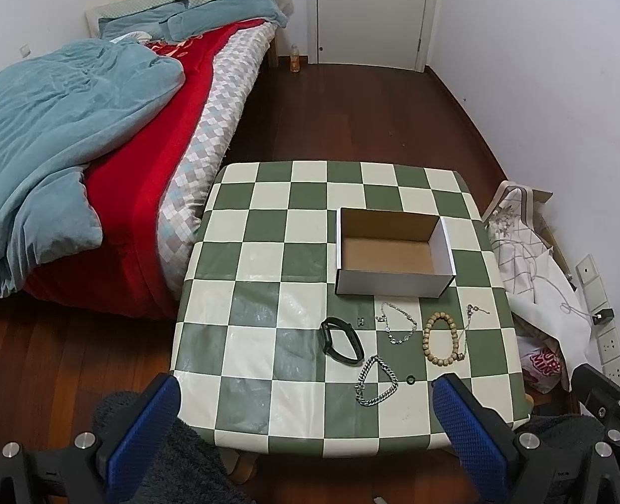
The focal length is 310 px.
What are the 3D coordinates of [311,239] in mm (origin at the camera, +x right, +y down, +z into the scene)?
(2, -21, 546)

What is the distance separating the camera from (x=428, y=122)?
5.320 feet

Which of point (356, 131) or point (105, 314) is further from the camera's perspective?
point (356, 131)

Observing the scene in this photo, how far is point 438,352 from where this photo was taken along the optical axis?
0.423m

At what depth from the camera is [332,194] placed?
2.013 feet

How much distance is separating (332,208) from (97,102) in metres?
0.749

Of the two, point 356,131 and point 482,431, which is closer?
point 482,431

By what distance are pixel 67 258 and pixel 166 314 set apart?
29.3 centimetres

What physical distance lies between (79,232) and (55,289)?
34.9cm

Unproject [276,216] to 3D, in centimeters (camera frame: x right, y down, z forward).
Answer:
(-6.3, -6.8, 57.9)

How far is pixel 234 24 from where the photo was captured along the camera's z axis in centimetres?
140.5

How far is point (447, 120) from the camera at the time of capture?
1658 mm

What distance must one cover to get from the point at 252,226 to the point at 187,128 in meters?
0.391

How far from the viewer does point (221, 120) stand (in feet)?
2.661

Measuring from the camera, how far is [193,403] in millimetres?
379

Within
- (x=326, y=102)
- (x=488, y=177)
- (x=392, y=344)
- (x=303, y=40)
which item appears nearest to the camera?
(x=392, y=344)

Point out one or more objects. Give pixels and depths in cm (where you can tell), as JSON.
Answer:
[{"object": "thick silver chain", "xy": [376, 381]}, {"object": "green-and-cream checkered table", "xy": [253, 296], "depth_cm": 48.1}, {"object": "bed", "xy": [113, 156], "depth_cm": 64.0}, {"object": "black band", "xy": [342, 340]}, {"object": "thin necklace", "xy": [471, 319]}, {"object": "empty white cardboard box", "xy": [396, 254], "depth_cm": 52.7}]

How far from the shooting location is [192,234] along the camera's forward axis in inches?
22.90
